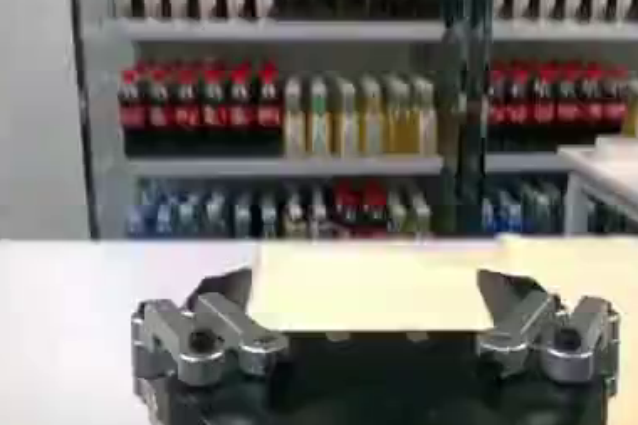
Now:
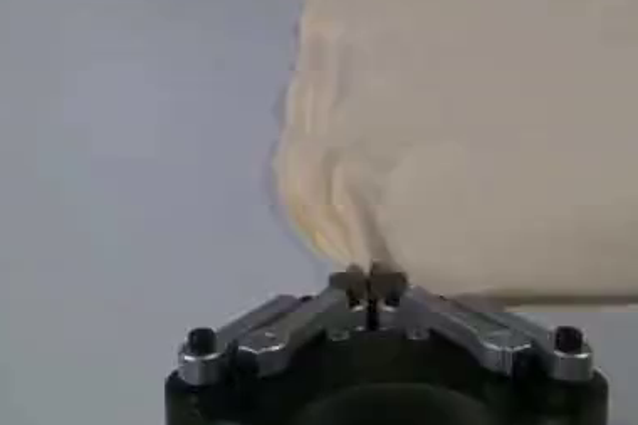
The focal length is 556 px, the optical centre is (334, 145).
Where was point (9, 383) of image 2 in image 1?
out of view
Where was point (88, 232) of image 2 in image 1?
out of view
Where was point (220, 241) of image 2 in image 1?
out of view
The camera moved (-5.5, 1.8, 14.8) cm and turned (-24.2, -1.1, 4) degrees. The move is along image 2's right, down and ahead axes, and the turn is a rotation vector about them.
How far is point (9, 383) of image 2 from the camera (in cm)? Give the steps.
In image 1: out of view, so can't triangulate
Depth: about 20.6 cm
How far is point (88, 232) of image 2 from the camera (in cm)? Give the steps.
In image 1: out of view, so can't triangulate
Depth: about 27.0 cm
